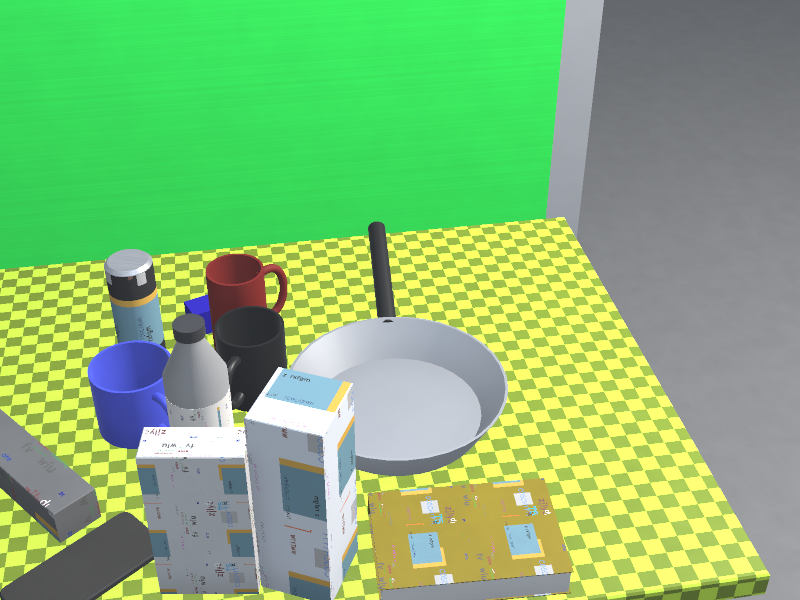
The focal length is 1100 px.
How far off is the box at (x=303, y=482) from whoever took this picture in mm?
919 mm.
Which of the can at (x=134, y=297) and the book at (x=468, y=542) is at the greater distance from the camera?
The can.
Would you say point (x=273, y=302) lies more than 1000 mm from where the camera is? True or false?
True.
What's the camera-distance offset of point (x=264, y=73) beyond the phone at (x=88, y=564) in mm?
438 mm.
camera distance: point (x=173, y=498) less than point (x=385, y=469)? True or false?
True.
